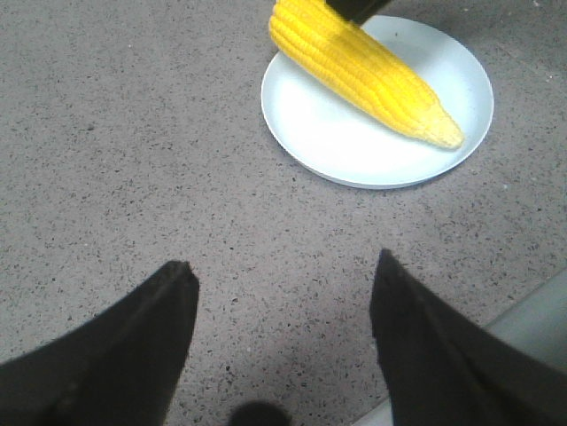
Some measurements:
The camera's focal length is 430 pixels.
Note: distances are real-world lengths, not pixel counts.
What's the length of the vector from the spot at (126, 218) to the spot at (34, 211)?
Roughly 2.8 inches in a straight line.
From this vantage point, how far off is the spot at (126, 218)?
I'd estimate 12.8 inches.
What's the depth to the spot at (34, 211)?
13.0 inches from the camera.
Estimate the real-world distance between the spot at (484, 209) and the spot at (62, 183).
Best guess: 12.6 inches.
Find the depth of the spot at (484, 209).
Roughly 12.3 inches from the viewpoint.
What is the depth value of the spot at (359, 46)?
Looks like 13.0 inches.
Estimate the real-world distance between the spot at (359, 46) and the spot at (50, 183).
Around 10.3 inches.
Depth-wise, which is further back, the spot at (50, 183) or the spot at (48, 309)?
The spot at (50, 183) is more distant.
